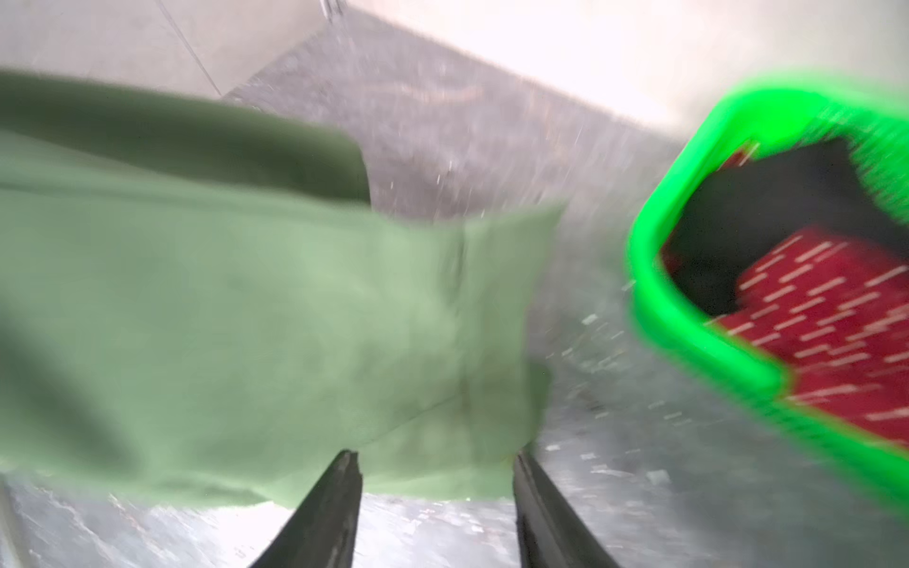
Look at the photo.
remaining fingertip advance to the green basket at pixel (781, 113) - 246 mm
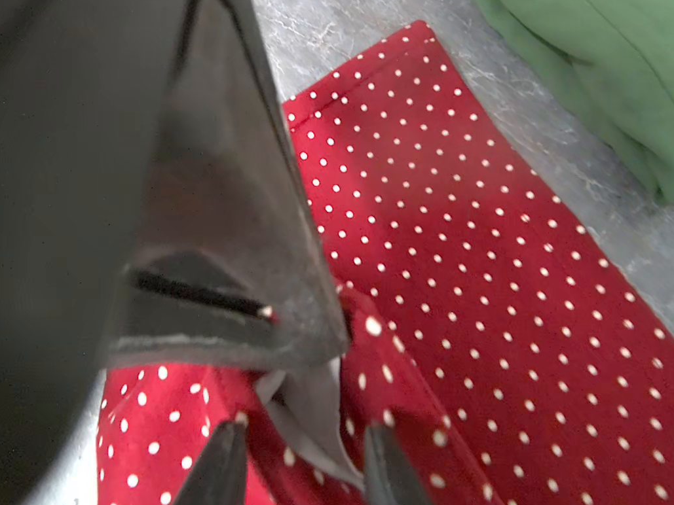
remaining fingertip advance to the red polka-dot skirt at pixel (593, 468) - 50 mm
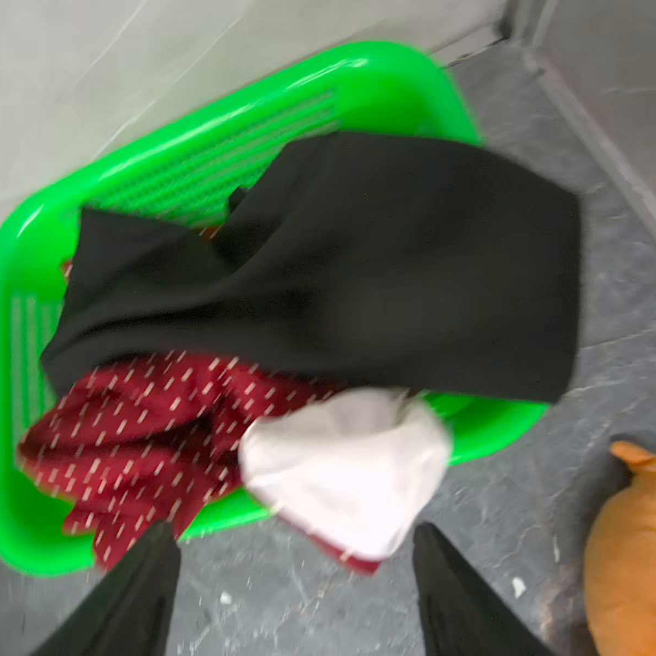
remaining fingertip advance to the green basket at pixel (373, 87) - 246 mm
